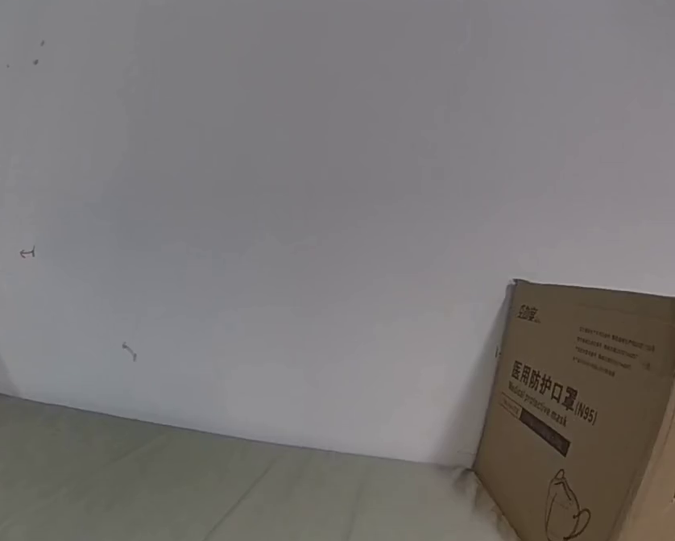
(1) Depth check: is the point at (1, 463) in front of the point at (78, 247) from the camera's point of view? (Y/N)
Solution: Y
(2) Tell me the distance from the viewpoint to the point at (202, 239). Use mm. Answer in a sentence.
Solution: The camera's distance to the point at (202, 239) comes out to 1076 mm.
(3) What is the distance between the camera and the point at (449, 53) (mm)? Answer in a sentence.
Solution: Along the camera's viewing axis, the point at (449, 53) is 1098 mm out.
